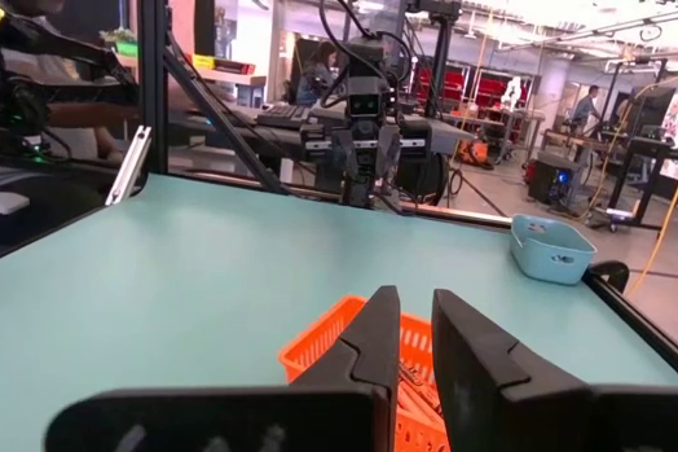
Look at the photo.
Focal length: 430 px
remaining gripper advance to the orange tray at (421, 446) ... 100 millimetres.
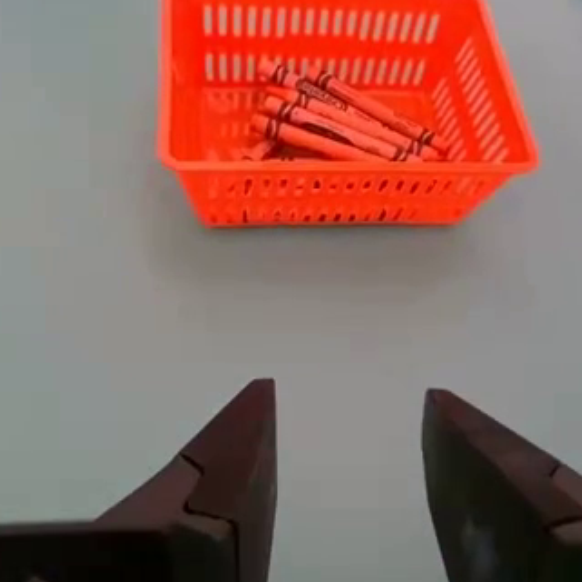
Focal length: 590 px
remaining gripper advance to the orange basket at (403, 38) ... 229 millimetres.
